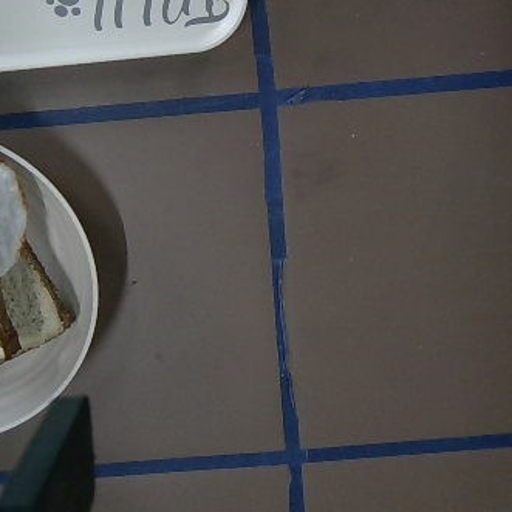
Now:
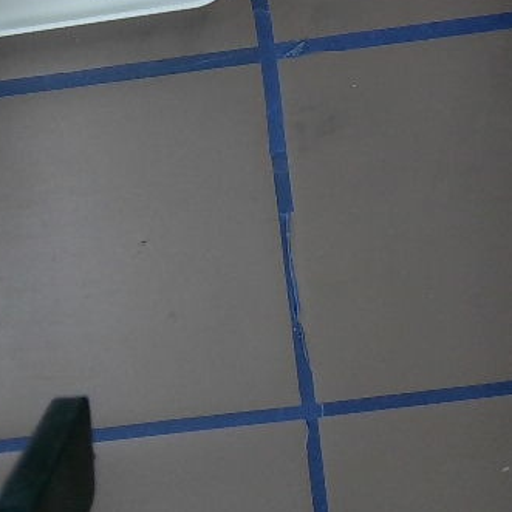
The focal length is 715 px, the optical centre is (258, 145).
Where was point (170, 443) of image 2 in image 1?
[152, 483]
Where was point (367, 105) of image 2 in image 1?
[366, 156]
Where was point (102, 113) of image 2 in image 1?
[98, 152]
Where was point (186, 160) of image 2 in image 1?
[181, 202]
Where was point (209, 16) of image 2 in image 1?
[211, 60]
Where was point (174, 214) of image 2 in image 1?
[166, 256]
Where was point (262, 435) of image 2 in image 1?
[245, 479]
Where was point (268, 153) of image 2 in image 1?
[264, 200]
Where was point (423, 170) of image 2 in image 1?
[418, 223]
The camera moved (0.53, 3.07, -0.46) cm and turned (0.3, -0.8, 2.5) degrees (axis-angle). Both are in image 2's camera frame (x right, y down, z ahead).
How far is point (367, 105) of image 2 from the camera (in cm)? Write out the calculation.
In image 1: (366, 156)
Lens distortion: small
Corrected for the turn = (366, 156) rotated by (-0.3, 0.8, -2.5) degrees = (377, 155)
Shift in y = 155 - 105 = 50 px
Pixels from centre = 155 - 145 = 10 px
Depth = (focal length * move down - pixels from centre * move ahead) / shift = (715 * 3.07 - 10 * (-0.46)) / 50 = (2195.05 - (-4.6)) / 50 = 2199.65 / 50 = 44.0 cm
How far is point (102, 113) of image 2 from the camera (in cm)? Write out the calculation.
In image 1: (98, 152)
Lens distortion: small
Corrected for the turn = (98, 152) rotated by (-0.3, 0.8, -2.5) degrees = (109, 162)
Shift in y = 162 - 113 = 49 px
Pixels from centre = 162 - 145 = 17 px
Depth = (focal length * move down - pixels from centre * move ahead) / shift = (715 * 3.07 - 17 * (-0.46)) / 49 = (2195.05 - (-7.82)) / 49 = 2202.87 / 49 = 45.0 cm
